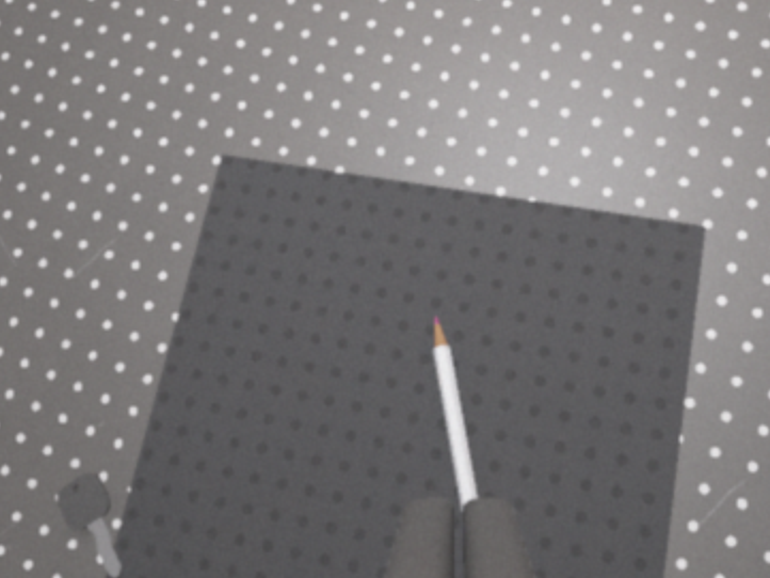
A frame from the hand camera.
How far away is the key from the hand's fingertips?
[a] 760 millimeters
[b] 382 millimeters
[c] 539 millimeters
[b]
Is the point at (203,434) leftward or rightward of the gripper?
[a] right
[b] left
[b]
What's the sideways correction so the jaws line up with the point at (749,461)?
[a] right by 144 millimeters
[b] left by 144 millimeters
[a]
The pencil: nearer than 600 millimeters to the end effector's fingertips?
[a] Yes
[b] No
[a]
